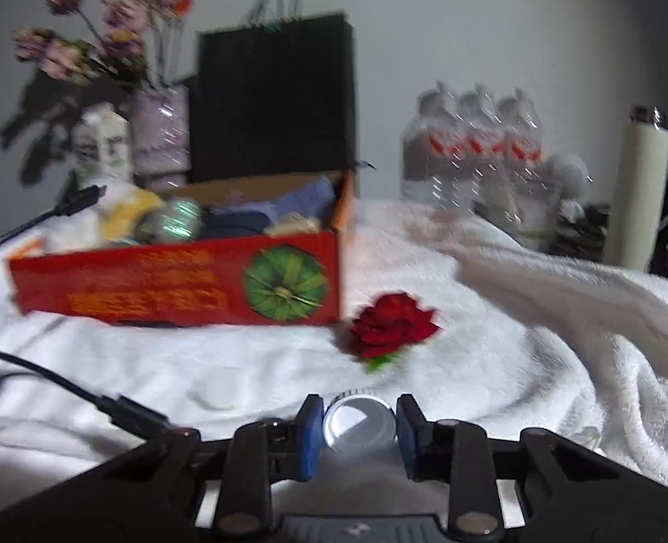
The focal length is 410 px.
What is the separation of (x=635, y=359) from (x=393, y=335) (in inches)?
5.67

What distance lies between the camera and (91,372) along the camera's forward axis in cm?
23.6

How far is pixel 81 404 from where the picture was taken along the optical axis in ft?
0.677

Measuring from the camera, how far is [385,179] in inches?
26.31

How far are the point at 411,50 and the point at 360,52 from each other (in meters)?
0.083

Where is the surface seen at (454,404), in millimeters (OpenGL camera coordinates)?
(61, -67, -192)

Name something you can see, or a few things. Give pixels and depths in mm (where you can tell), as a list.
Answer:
- black paper bag [275, 102]: 554 mm
- white round lid [220, 391]: 217 mm
- white towel [550, 352]: 224 mm
- small round white tin [357, 421]
- red fabric rose [393, 326]: 235 mm
- white flask [639, 189]: 338 mm

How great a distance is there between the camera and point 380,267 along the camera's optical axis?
1.177 feet

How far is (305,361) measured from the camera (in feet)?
0.776

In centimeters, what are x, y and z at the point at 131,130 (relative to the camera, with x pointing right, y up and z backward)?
(-35.2, 24.9, -61.2)

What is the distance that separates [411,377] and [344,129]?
416 mm

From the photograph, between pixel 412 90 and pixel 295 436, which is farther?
pixel 412 90

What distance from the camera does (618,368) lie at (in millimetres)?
178

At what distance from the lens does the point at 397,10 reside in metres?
0.555

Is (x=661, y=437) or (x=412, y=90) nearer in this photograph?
(x=661, y=437)

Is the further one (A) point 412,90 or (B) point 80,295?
(A) point 412,90

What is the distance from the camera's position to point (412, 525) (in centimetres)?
5.0

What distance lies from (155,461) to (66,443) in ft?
0.492
